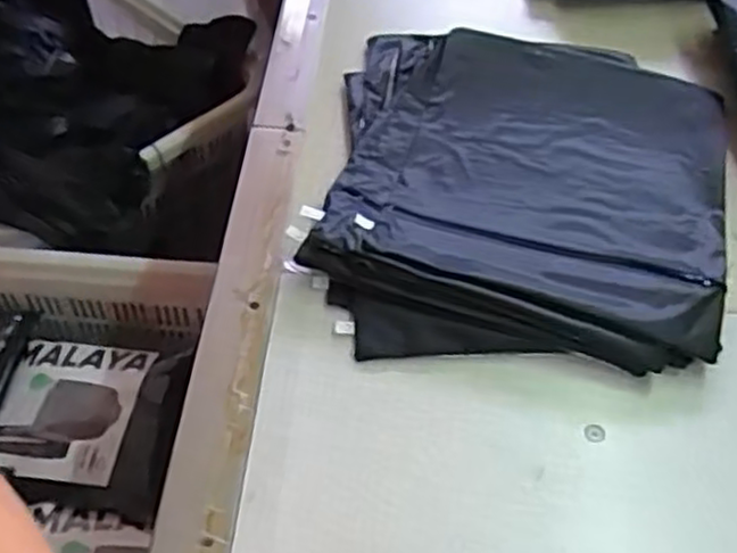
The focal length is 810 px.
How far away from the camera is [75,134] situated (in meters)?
1.310

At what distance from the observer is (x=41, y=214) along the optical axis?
117.7 centimetres

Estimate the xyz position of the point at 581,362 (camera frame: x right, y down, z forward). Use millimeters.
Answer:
(155, 63, 584)

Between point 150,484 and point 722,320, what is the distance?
73.2 cm

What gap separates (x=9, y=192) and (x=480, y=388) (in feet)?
2.894

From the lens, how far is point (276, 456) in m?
0.533

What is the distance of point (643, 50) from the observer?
85.4cm

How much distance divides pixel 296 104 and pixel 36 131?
70.8cm

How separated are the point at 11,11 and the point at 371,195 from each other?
1217mm

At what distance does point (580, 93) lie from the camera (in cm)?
77.9

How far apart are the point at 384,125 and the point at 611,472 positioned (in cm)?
36.2

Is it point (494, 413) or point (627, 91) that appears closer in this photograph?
point (494, 413)

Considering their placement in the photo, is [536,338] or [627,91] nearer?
[536,338]

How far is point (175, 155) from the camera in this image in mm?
1312

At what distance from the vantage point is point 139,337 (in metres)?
1.243

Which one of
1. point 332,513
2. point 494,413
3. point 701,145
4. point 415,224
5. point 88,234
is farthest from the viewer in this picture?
point 88,234

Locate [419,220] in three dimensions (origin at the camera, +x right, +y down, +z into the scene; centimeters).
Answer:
(4.1, -4.6, 65.9)

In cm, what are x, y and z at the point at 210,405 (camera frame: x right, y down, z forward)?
(-10.9, 9.0, 56.1)

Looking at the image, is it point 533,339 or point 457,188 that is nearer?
point 533,339

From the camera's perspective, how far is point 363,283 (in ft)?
1.995

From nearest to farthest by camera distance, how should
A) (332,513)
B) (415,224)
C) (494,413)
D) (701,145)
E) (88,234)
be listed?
(332,513), (494,413), (415,224), (701,145), (88,234)

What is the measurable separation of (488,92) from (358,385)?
339 millimetres

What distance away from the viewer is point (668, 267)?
2.061ft
